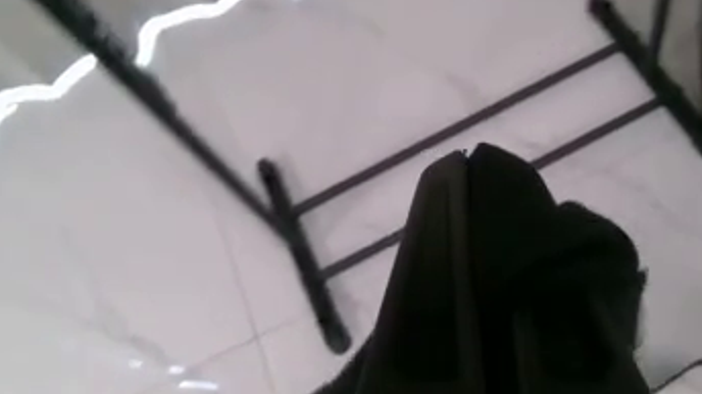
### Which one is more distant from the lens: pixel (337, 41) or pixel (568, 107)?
pixel (337, 41)

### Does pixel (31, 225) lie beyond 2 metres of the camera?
no

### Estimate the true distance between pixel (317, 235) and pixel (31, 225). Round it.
0.6 metres

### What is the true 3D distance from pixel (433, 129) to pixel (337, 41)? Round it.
0.3 metres

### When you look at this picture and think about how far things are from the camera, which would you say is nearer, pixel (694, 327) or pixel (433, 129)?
pixel (694, 327)

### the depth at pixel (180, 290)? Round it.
1.2 metres

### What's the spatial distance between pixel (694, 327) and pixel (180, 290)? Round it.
0.9 metres

